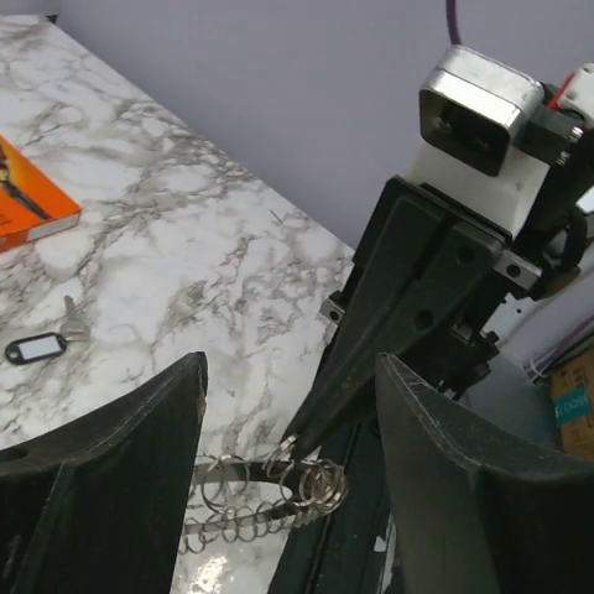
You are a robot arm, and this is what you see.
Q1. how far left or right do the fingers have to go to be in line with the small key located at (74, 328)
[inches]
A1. left by 8.2 in

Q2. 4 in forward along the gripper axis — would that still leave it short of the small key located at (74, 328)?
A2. yes

